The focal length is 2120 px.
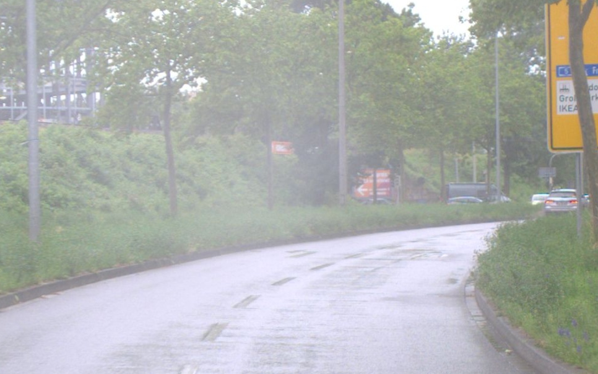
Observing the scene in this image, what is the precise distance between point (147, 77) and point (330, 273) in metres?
35.7

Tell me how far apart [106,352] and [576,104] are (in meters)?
24.0

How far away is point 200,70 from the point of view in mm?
77620

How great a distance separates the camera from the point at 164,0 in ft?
221

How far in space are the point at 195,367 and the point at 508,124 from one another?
971 inches

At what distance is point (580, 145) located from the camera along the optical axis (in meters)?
42.0

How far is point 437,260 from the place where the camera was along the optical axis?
42246mm

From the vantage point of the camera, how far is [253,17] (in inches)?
3154

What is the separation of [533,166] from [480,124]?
132 cm

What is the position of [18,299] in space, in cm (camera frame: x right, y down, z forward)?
(-350, 139, 2635)

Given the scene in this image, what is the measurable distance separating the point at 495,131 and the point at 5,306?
18.4m

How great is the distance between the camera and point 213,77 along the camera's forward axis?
77641 millimetres

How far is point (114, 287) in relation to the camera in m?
31.0

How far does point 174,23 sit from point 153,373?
50.1 metres

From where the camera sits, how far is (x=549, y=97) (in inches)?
1657

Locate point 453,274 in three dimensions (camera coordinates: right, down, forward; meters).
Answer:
(3.06, 1.73, 42.24)

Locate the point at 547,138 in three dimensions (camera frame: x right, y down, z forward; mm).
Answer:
(4882, -945, 42034)

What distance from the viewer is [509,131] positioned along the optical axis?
42.2 m
